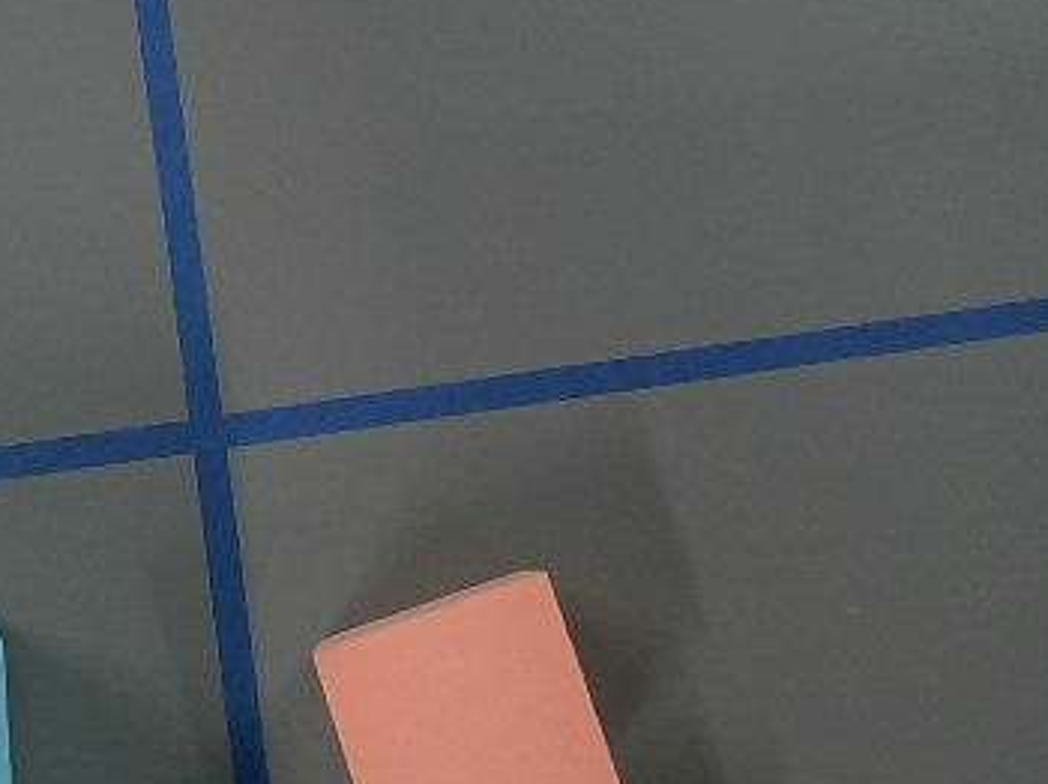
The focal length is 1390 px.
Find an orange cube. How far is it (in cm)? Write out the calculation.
Position in the image: (459, 692)
Opposite edges: (349, 766), (585, 688)
Apparent size = sqrt((585 - 349)**2 + (766 - 688)**2) = 249 px
Actual size ~ 6.2 cm
Depth = focal length * actual size / apparent size = 1390 * 6.2 / 249 = 34.6 cm
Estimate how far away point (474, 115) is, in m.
0.428
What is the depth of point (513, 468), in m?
0.414
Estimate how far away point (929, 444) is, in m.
0.415
